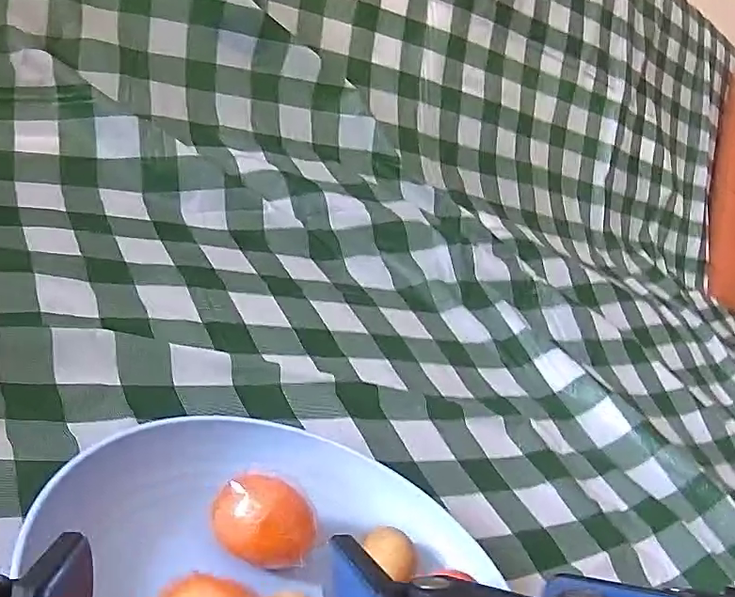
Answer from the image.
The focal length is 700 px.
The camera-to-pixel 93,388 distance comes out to 31.1 centimetres.
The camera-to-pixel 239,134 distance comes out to 57.6 centimetres.
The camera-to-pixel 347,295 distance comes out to 50.9 centimetres.
